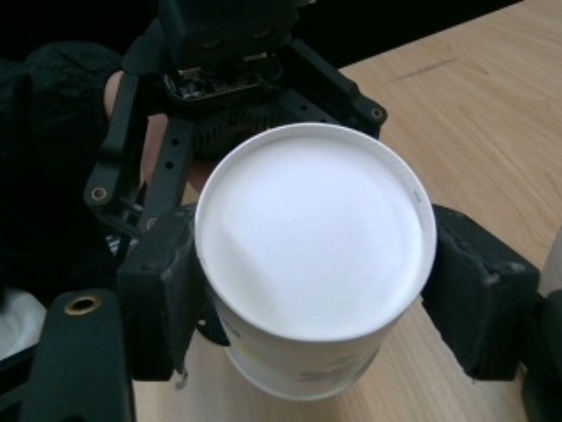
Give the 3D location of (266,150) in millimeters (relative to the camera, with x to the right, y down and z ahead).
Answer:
(-4, -15, 95)

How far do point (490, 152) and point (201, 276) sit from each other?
319 mm

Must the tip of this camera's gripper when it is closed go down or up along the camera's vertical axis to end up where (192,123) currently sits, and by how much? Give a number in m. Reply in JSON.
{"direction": "up", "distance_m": 0.041}

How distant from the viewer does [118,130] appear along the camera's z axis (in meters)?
0.141

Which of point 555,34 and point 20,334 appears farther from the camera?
point 555,34

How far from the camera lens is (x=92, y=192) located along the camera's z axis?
13.5 centimetres

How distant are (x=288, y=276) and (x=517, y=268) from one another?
4.4 centimetres

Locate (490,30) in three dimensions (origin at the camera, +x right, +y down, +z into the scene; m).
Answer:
(0.257, -0.221, 0.465)

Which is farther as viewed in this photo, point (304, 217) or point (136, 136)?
point (136, 136)

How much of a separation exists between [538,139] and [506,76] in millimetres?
107

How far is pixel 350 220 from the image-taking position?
8.8cm

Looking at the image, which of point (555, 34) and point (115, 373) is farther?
point (555, 34)

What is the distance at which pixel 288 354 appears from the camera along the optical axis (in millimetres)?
80

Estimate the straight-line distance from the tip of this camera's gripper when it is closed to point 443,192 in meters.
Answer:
0.238

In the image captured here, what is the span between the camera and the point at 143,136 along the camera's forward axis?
15.2 centimetres

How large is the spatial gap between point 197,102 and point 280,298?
0.318 ft

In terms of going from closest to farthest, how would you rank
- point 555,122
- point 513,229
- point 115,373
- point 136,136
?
point 115,373
point 136,136
point 513,229
point 555,122

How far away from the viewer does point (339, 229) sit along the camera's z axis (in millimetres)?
87

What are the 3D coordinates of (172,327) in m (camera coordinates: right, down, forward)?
(-0.021, 0.022, 0.072)

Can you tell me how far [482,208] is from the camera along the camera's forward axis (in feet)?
0.960

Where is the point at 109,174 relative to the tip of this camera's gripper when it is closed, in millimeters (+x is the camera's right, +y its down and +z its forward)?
(-70, -19, 24)

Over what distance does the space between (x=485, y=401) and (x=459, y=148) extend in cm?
21.5

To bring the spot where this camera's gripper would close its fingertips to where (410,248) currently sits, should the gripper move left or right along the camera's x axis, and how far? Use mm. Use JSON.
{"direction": "right", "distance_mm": 20}

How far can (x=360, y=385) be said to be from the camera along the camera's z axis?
0.752 ft

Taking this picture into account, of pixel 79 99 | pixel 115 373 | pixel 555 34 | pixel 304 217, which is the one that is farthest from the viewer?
pixel 555 34

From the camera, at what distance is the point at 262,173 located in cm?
9.3

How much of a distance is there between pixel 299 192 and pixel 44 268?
31.2 centimetres
